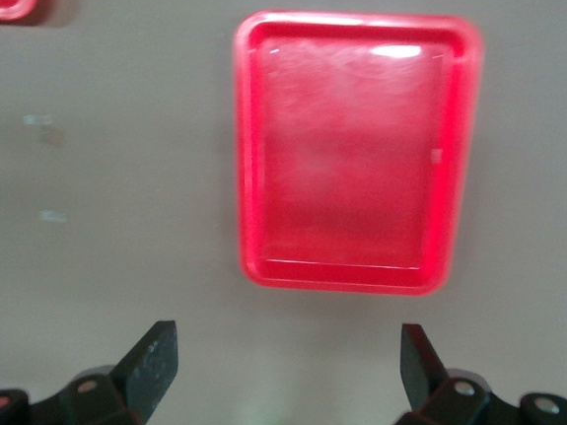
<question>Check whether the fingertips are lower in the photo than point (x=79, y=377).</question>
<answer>no</answer>
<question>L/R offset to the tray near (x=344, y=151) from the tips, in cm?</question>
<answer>right: 4.7 cm</answer>
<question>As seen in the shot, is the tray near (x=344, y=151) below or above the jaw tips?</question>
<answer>above</answer>
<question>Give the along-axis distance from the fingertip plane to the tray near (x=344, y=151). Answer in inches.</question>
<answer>12.5 in</answer>
